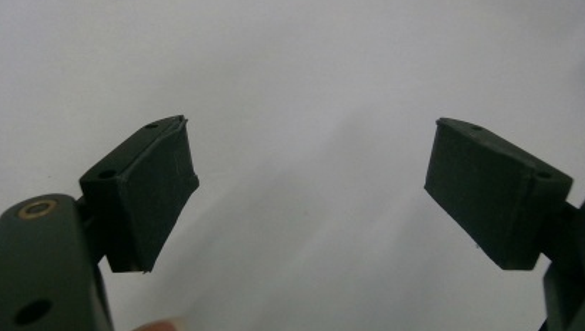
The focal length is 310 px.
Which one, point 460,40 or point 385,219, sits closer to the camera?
point 385,219

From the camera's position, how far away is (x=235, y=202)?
132 millimetres

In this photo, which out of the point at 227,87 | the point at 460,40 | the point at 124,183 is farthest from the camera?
the point at 460,40

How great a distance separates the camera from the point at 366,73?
164 mm

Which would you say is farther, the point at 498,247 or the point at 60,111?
the point at 60,111

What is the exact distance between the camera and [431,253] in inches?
5.26

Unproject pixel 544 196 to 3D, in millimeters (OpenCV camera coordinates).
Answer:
(55, 7, 67)

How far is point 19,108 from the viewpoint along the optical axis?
13.7cm

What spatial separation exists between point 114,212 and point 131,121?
86mm

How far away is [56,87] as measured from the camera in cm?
14.2

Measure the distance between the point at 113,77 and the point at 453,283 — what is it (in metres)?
0.180

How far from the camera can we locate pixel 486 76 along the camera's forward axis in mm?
172

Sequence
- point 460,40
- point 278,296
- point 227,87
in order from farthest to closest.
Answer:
1. point 460,40
2. point 227,87
3. point 278,296

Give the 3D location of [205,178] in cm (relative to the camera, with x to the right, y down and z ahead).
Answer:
(-3.8, 0.6, 13.5)

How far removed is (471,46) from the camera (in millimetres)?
179

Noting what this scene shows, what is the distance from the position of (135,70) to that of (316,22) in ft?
0.324

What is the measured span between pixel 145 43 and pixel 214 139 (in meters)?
0.065

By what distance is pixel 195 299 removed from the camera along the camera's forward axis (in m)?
0.118

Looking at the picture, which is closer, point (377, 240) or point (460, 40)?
point (377, 240)

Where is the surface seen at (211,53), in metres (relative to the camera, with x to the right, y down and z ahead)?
(-0.042, -0.058, 0.158)

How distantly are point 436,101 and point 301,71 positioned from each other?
0.073 m

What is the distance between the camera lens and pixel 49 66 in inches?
5.73
